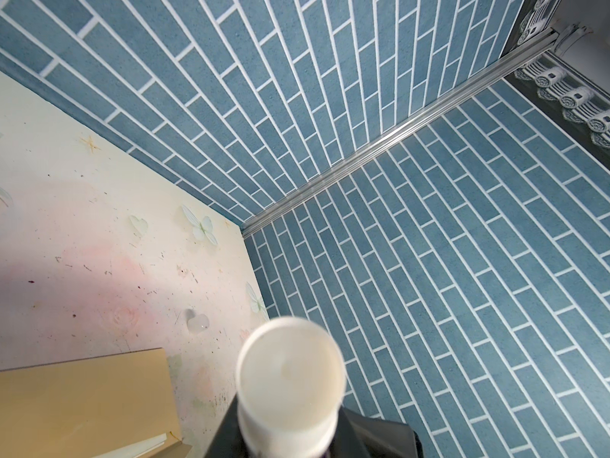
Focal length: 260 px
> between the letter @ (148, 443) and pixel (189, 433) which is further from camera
Pixel (189, 433).
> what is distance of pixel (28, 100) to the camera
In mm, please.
325 mm.
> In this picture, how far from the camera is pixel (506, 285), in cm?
60.9 cm.
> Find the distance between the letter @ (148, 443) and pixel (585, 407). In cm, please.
75.4 cm.
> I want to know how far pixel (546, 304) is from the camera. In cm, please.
57.7 cm.
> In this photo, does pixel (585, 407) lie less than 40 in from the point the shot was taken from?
Yes.
